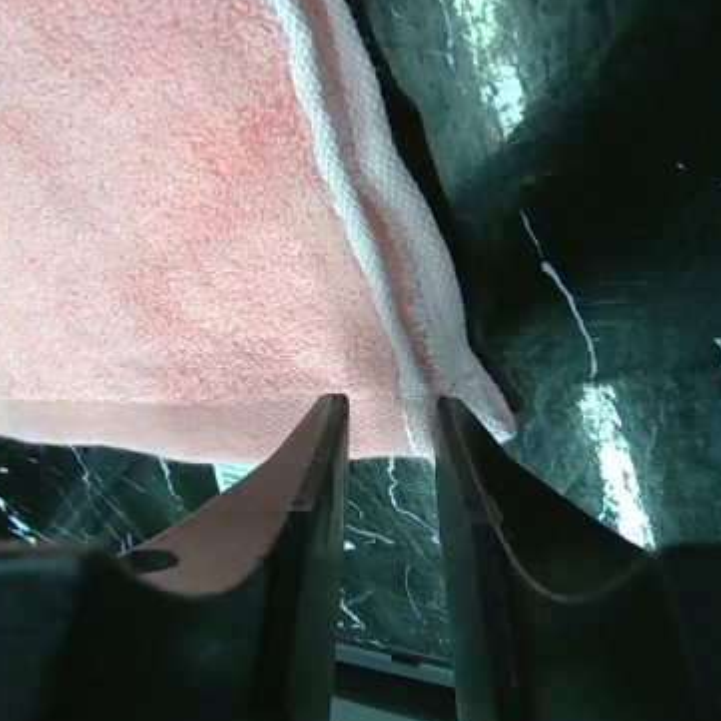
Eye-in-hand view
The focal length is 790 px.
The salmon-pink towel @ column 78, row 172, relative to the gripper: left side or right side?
left
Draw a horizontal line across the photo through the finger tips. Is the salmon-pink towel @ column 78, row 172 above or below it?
above
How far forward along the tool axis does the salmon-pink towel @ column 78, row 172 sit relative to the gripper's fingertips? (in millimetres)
roughly 44 mm
